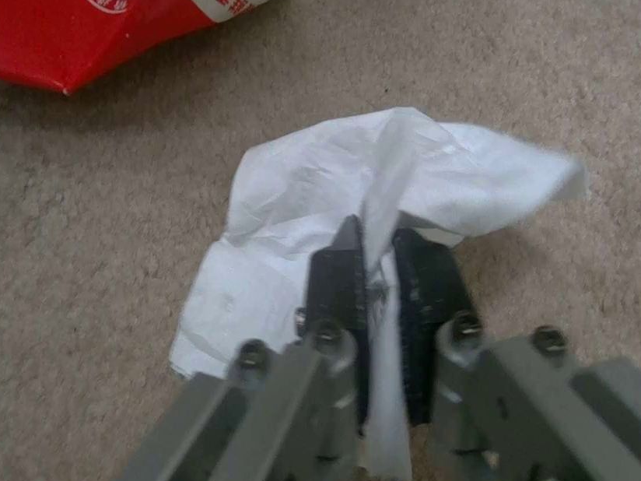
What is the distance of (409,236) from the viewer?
0.118 m

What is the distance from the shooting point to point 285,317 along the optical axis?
120 millimetres

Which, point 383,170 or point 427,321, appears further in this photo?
point 383,170

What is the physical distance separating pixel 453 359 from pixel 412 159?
6.0 centimetres

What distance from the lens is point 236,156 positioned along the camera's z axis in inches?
5.62

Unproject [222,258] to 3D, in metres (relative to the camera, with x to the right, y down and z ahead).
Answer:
(-0.032, 0.004, 0.125)

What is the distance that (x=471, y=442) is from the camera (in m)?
0.087

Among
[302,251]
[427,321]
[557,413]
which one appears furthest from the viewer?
[302,251]

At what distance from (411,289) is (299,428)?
0.147 feet

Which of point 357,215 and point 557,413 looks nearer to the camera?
point 557,413

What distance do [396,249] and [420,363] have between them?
3.0 cm

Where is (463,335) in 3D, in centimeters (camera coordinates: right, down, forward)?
(3.4, 1.7, 8.7)

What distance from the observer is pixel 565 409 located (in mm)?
62

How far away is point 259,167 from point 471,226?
0.073 meters

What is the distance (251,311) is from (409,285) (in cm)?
4.9

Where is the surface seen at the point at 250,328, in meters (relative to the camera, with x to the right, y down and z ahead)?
(-0.021, 0.021, 0.119)

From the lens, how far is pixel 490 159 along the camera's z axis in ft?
0.422

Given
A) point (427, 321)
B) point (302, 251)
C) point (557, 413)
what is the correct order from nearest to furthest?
1. point (557, 413)
2. point (427, 321)
3. point (302, 251)

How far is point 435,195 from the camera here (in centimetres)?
12.2

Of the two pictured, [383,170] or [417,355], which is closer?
[417,355]

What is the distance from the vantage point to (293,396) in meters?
0.072

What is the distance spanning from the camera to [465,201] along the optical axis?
122 millimetres

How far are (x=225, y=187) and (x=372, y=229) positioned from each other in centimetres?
5.5
